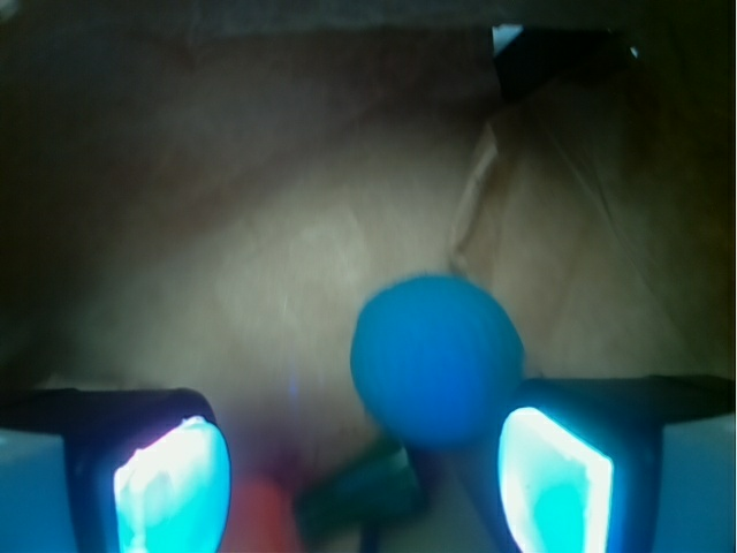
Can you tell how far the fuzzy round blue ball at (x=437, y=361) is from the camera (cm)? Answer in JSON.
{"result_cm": 8.3}

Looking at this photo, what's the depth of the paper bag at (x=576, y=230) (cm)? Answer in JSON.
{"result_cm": 11.3}

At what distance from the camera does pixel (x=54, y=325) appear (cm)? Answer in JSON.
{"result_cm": 10.9}

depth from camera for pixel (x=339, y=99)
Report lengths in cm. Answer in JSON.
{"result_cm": 11.1}

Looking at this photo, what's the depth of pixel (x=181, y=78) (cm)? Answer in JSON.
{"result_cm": 8.9}

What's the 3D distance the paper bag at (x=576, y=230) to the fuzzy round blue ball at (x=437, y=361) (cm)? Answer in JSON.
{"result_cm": 6.7}

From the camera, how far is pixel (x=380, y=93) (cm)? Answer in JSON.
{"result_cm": 11.3}

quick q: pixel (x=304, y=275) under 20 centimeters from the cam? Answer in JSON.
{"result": true}

